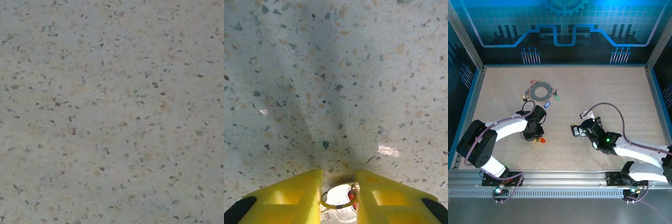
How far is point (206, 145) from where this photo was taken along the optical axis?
0.744 ft

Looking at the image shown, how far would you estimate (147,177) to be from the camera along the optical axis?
0.716ft

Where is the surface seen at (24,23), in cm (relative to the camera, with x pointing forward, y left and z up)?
(27.5, 5.7, 5.8)

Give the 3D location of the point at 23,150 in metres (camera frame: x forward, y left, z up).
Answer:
(0.228, 0.048, -0.021)

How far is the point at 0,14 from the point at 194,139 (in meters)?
0.153

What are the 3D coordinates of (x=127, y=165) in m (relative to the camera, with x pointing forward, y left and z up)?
(0.222, -0.008, -0.029)

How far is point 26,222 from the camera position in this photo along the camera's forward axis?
0.208 meters

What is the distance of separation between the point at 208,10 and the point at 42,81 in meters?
0.121

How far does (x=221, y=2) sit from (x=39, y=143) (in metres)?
0.156

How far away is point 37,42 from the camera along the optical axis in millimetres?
267

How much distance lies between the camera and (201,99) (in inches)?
9.53

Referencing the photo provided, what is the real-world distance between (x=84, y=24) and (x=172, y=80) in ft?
0.232

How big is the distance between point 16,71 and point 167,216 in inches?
4.95

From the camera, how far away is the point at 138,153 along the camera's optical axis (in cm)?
22.5

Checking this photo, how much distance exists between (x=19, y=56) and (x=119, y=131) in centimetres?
8.2

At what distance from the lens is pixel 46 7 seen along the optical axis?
0.282m

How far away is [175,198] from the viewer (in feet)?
0.695

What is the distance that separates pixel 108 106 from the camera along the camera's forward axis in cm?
24.1
